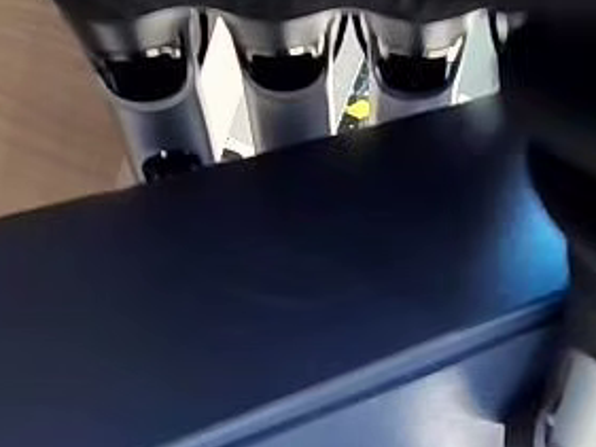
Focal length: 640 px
depth reading for point (493, 255)	89 mm.
farther one between point (416, 376) and point (43, 20)	Point (43, 20).
true distance point (404, 170) to point (43, 20)	549 mm.
sensor-to-point (45, 378) distance	84 mm.
estimated depth of point (194, 386)	80 mm.
sensor-to-point (404, 170) distance	106 mm.
